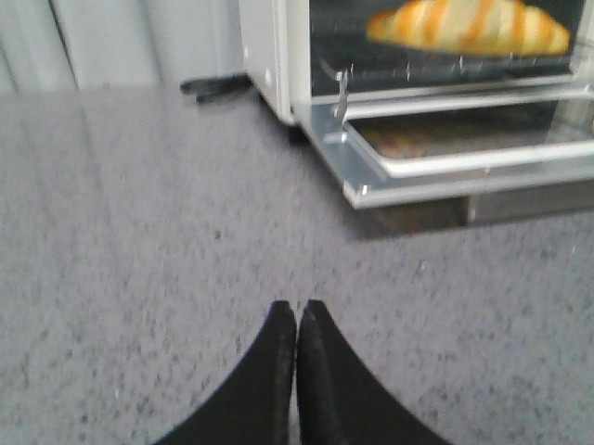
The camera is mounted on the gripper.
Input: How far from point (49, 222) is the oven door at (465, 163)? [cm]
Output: 25.9
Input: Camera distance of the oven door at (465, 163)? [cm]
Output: 27.4
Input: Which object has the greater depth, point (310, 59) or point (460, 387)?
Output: point (310, 59)
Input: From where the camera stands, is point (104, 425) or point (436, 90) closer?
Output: point (104, 425)
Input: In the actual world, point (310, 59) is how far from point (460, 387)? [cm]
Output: 26.0
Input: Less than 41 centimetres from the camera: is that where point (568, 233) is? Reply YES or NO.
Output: YES
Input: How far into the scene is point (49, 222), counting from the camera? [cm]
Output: 29.0
